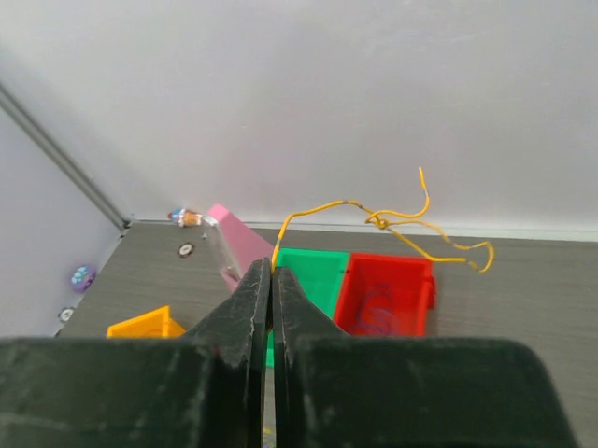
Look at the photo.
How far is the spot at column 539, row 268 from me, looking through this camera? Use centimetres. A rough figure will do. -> Close to 60 centimetres.
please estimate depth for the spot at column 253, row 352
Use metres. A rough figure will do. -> Estimated at 0.07 metres.
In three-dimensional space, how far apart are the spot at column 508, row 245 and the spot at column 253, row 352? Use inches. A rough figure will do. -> Looks like 26 inches.
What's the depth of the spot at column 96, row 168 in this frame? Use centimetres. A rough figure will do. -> Looks like 89 centimetres.
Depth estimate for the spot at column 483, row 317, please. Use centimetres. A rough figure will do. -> Roughly 58 centimetres from the viewpoint.
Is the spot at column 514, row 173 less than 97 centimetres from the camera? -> Yep
